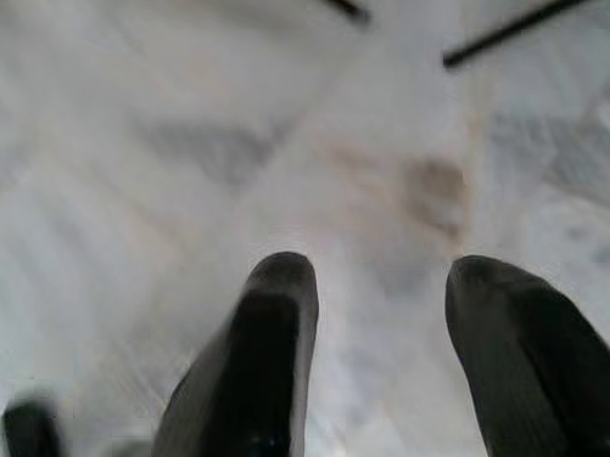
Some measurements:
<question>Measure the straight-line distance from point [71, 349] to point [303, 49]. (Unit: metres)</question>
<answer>That's roughly 0.540 m.</answer>
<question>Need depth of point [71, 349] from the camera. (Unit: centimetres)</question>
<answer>It's 64.6 cm away.</answer>
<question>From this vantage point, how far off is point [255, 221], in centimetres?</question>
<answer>67.8 cm, roughly.</answer>
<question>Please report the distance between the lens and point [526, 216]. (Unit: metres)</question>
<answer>That's 0.693 m.</answer>
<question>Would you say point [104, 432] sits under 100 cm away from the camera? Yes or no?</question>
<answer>yes</answer>
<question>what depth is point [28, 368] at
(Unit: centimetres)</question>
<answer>Roughly 64.2 cm.</answer>
